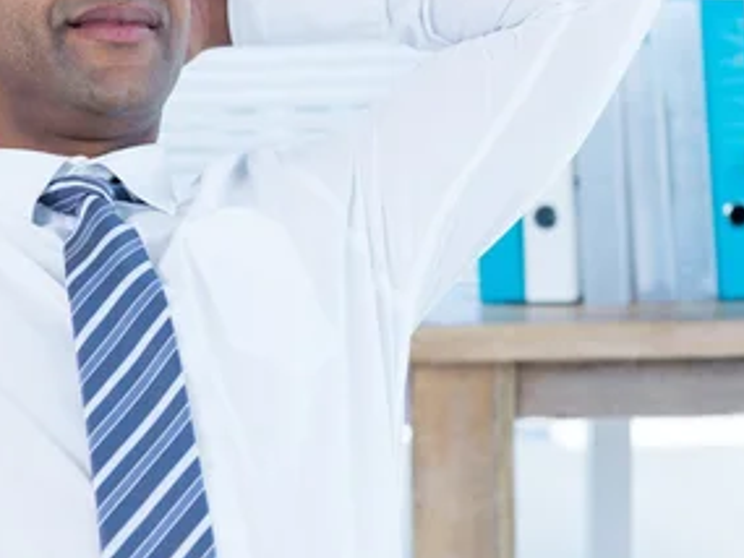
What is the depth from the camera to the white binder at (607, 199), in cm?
302.9
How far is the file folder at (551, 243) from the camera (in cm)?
295.5
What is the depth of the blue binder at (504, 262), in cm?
294.9
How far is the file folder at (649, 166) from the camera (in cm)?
301.0
